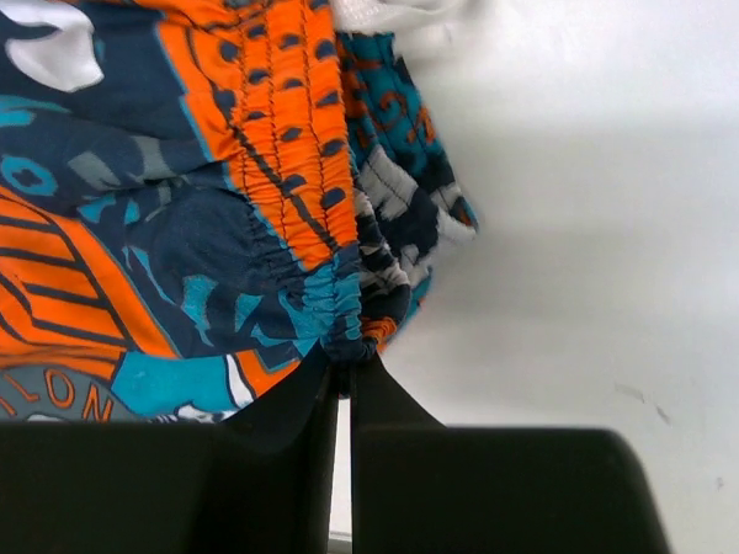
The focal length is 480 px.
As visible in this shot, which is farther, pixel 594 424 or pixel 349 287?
pixel 594 424

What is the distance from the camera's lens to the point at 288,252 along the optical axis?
151mm

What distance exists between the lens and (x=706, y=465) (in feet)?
0.828

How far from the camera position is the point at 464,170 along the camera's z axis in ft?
0.690

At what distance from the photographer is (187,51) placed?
0.180 m

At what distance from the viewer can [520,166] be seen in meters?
0.205

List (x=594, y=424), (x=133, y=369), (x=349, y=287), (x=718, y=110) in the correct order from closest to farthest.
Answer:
(x=349, y=287) < (x=718, y=110) < (x=133, y=369) < (x=594, y=424)

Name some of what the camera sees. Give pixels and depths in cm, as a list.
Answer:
- gathered elastic waistband (281, 165): 15.4 cm

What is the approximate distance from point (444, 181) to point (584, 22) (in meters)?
0.077

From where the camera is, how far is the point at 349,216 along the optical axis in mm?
140

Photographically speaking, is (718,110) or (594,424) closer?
(718,110)

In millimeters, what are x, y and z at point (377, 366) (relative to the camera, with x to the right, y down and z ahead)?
(2, 20, 109)

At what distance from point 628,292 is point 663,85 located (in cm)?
8.8

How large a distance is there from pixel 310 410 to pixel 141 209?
146 mm

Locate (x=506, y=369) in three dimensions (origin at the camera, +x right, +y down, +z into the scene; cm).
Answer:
(7.2, 4.9, 25.3)

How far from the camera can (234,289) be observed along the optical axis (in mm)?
187

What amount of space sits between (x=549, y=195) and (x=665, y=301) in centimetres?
7.4

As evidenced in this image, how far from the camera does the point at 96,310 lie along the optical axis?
211 millimetres
